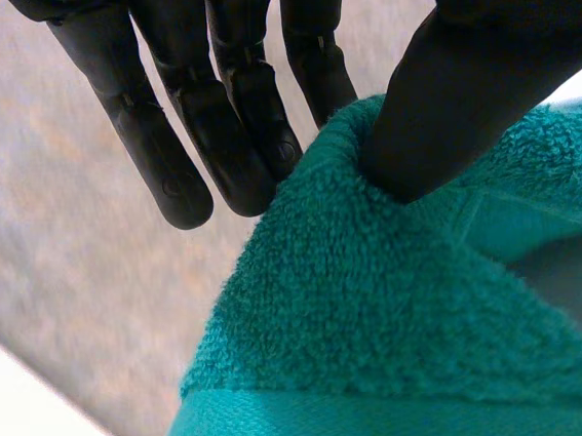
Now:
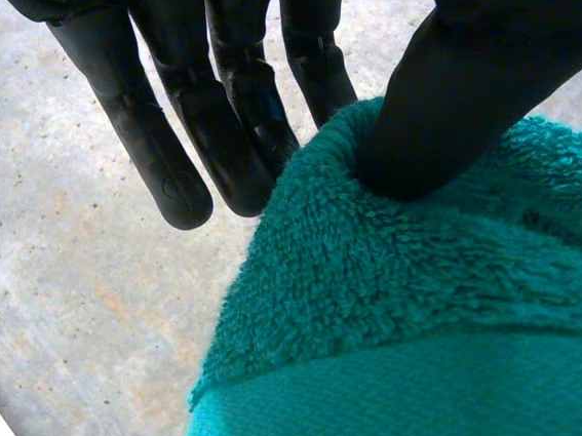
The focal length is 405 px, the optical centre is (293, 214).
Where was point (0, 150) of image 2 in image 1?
out of view
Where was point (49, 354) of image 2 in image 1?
out of view
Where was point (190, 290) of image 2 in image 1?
[56, 74]
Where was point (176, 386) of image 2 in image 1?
[50, 177]
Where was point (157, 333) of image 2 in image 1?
[21, 121]
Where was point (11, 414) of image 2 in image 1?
out of view
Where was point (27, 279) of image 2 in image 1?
out of view
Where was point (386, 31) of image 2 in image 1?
out of view
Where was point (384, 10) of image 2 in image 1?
out of view
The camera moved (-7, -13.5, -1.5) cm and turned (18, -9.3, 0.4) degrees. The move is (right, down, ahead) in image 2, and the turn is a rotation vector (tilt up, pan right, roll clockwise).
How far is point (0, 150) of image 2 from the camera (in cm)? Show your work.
In image 1: out of view, so can't triangulate
Estimated depth: about 72.0 cm
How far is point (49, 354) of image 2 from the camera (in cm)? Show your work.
In image 1: out of view, so can't triangulate
Estimated depth: about 64.3 cm
